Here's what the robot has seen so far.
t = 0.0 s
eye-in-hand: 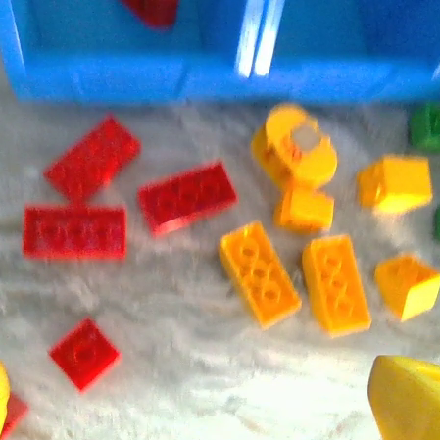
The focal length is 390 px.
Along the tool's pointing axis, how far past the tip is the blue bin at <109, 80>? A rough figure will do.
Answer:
The blue bin at <109, 80> is 19 centimeters ahead.
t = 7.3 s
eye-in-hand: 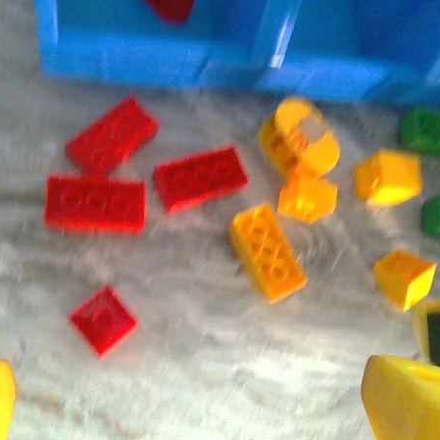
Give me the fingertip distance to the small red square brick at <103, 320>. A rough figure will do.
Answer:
roughly 15 centimeters
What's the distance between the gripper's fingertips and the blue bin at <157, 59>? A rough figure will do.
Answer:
roughly 23 centimeters
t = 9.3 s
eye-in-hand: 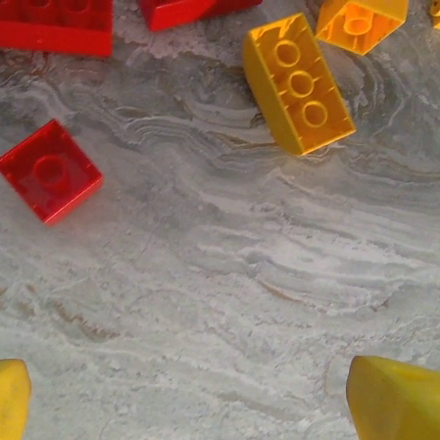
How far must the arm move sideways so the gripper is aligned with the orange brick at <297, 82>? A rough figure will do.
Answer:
5 centimeters right, more or less.
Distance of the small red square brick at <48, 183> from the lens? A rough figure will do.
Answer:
Estimated at 16 centimeters.
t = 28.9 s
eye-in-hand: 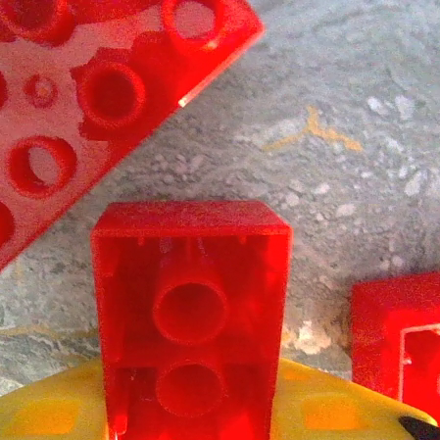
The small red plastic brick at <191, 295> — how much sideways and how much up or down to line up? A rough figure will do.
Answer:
Slide 0 centimeters right and 3 centimeters up.
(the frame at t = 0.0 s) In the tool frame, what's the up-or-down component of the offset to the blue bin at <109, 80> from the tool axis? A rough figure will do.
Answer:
6 centimeters up in the wrist view.
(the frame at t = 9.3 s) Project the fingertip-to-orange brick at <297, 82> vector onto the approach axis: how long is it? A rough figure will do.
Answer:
13 centimeters in the pointing direction.
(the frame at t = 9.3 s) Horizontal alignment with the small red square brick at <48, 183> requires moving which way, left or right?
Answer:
From what I can see, left.
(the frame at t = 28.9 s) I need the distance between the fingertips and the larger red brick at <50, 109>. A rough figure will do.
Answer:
Approximately 7 centimeters.
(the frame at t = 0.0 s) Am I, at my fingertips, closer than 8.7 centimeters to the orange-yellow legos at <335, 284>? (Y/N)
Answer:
N
